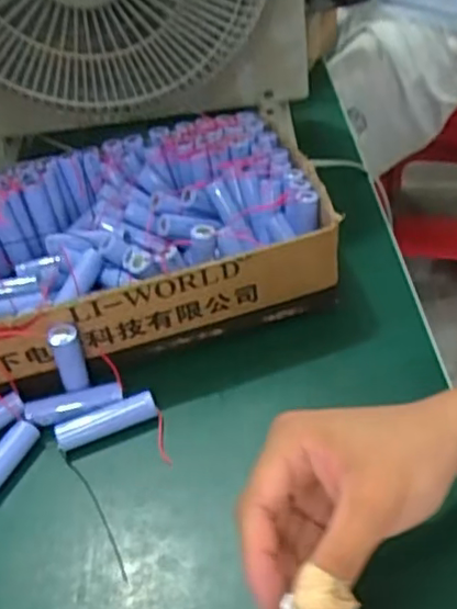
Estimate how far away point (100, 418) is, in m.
0.444
